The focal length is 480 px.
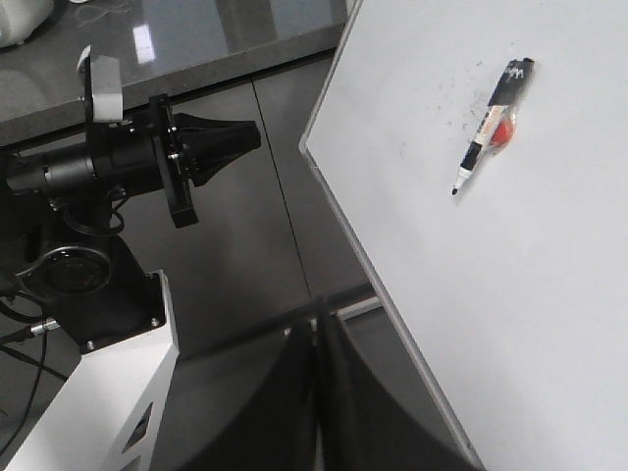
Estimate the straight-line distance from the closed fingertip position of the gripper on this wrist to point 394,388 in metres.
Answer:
1.162

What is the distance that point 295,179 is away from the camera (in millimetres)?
1007

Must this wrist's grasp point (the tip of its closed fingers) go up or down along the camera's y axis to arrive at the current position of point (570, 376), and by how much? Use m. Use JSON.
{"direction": "down", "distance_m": 0.088}

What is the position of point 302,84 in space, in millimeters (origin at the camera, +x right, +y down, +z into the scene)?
(-15, -250, 869)

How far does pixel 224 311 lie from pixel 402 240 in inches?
29.64

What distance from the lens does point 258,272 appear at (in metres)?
1.170

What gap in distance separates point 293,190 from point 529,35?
0.630m

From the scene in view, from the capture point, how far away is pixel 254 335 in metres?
1.340

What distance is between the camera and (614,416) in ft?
1.150

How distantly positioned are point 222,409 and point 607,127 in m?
1.152

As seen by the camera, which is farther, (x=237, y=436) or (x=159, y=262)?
(x=159, y=262)

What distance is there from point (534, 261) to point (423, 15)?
34.0 centimetres

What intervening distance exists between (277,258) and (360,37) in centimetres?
58.2

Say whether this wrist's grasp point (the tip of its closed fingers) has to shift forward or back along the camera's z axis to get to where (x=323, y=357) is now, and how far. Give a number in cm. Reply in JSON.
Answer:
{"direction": "back", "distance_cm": 2.3}

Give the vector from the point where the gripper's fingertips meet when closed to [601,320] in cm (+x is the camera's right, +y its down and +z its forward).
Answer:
(21.6, 4.1, 25.2)

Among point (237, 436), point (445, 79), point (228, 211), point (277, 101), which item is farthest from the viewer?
point (228, 211)

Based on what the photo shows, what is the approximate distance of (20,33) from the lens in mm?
896

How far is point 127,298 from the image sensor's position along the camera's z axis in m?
0.504

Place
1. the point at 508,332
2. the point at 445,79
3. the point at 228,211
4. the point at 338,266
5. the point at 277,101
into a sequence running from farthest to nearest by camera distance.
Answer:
the point at 338,266
the point at 228,211
the point at 277,101
the point at 445,79
the point at 508,332

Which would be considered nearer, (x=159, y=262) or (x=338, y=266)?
(x=159, y=262)

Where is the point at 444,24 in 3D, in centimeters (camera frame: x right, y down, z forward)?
(15.5, -23.1, 56.1)

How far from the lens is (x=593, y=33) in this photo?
0.398 m

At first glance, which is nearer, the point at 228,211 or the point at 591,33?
the point at 591,33

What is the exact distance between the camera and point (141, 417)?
530mm

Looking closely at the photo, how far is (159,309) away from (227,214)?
1.597 feet

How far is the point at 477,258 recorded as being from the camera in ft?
1.603

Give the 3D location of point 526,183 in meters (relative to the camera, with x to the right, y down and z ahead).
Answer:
(0.197, -0.038, 0.445)
